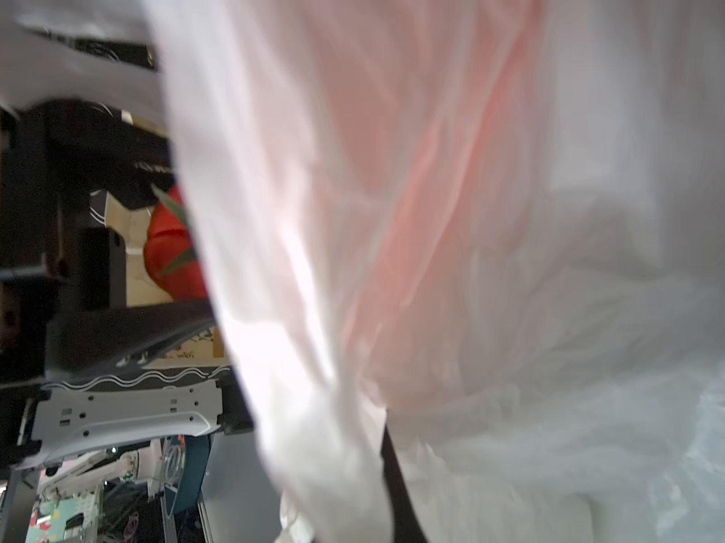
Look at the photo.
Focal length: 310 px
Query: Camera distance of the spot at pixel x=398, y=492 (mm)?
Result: Depth: 67 millimetres.
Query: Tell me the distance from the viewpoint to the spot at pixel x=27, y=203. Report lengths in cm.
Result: Close to 11.2 centimetres.
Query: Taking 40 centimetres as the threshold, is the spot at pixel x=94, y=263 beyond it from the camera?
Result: No
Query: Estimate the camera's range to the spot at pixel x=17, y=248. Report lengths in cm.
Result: 11.1 centimetres.
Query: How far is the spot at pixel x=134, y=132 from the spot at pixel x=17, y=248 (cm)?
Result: Just about 5.9 centimetres.
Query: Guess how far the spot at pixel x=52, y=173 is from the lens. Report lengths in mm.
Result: Close to 117 millimetres.
